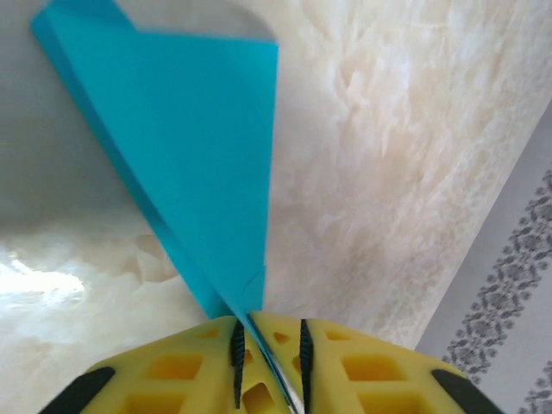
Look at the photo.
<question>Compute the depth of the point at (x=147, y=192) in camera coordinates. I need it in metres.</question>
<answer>0.111 metres</answer>
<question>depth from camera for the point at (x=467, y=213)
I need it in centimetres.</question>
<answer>45.7 centimetres</answer>
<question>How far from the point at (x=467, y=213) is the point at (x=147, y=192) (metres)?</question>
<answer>0.463 metres</answer>
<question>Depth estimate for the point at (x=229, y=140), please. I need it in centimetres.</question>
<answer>12.3 centimetres</answer>
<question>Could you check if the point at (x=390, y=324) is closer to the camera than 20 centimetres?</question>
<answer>Nope</answer>
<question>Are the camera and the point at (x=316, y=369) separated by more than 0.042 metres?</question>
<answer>Yep</answer>
